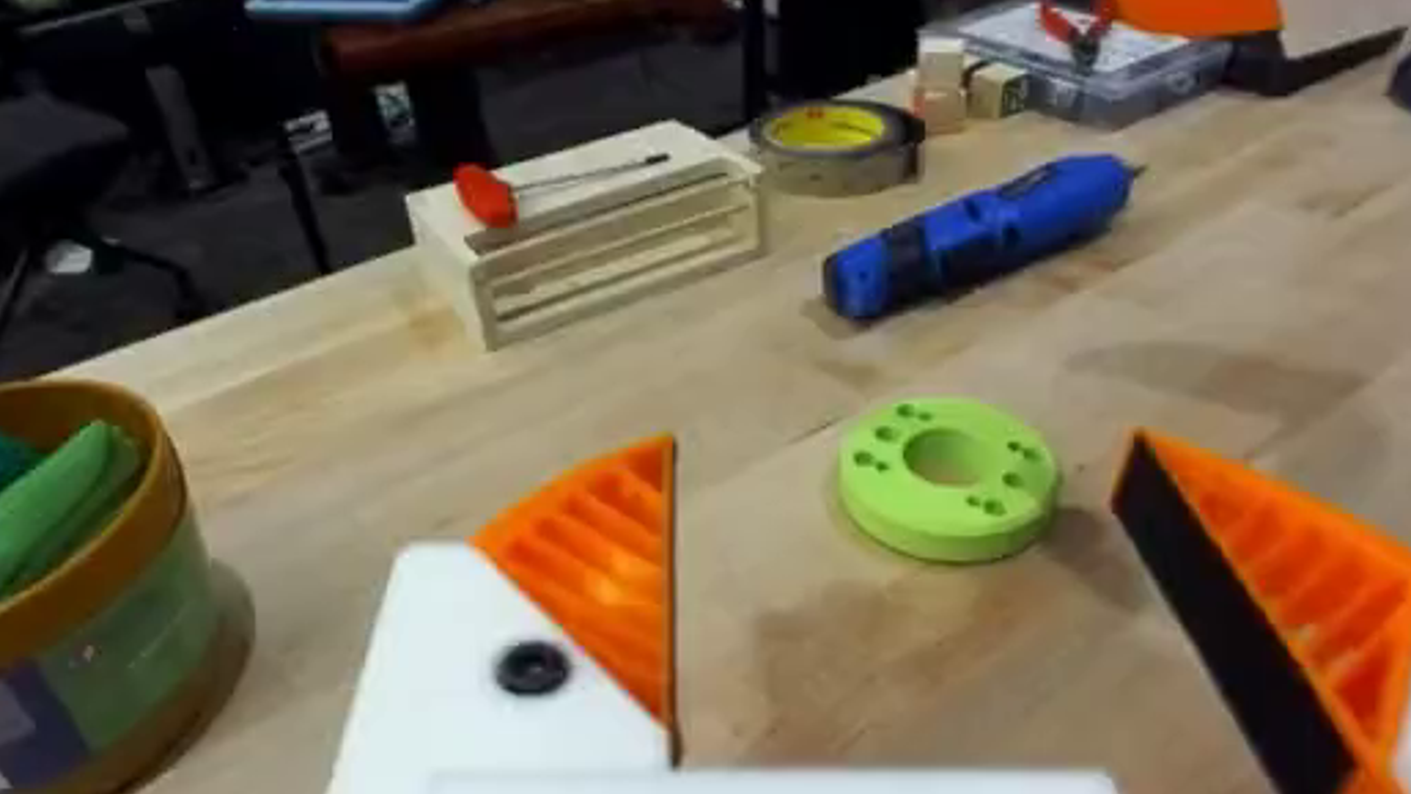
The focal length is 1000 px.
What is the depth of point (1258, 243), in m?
0.568
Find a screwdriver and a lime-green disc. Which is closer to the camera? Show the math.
Screwdriver: pixel (487, 193), depth ≈ 54.9 cm
Lime-green disc: pixel (951, 479), depth ≈ 43.4 cm
Comparison: 43.4 < 54.9
Closer: lime-green disc
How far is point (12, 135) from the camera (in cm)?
215.5
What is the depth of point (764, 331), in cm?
53.7
